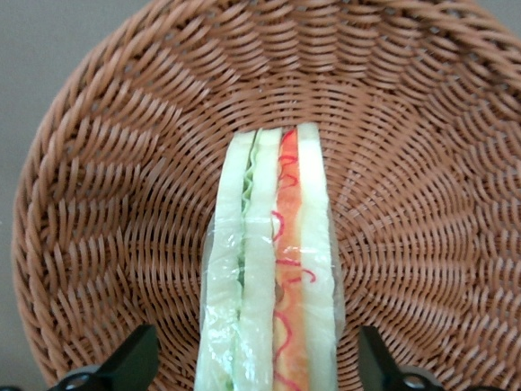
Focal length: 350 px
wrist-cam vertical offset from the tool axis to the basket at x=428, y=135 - Up by 9.5 cm.
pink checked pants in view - Nope.
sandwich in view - Yep.
